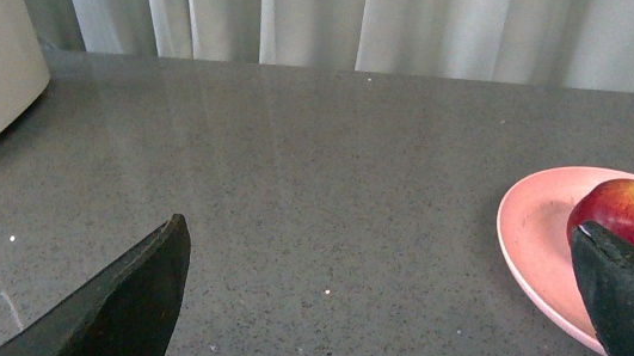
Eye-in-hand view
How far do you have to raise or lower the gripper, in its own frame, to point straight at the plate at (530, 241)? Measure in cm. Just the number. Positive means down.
22.9
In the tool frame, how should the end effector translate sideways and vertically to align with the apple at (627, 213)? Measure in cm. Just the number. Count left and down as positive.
[-22.1, 16.8]
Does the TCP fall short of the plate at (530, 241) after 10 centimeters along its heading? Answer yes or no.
yes
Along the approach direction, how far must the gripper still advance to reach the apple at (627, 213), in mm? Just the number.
211
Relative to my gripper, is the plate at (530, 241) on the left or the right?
right
